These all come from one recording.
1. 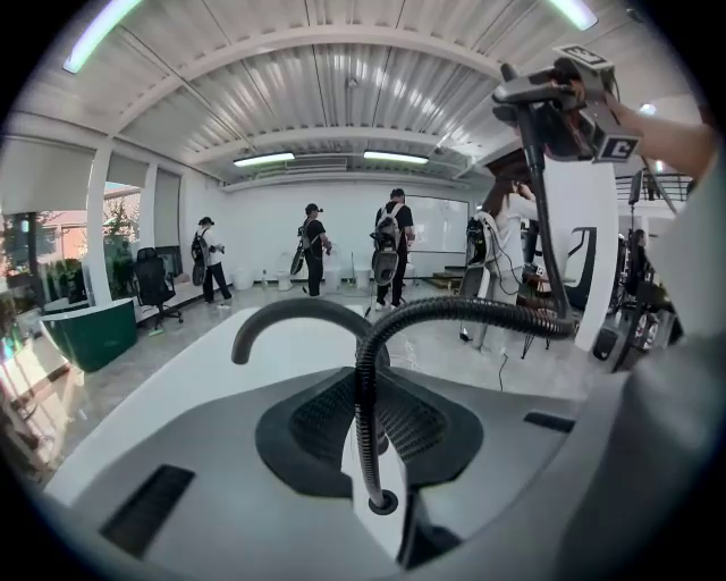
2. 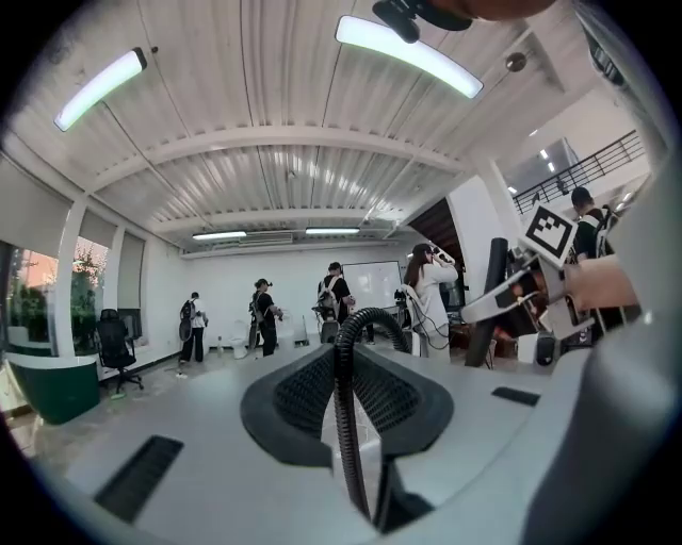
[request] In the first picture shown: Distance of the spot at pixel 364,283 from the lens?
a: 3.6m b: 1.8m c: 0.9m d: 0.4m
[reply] a
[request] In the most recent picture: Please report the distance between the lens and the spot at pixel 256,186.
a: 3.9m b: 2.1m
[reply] b
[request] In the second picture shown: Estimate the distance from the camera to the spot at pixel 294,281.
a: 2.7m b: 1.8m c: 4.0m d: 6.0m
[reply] c
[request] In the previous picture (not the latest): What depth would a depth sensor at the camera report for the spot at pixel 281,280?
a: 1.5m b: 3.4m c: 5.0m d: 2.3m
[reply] b
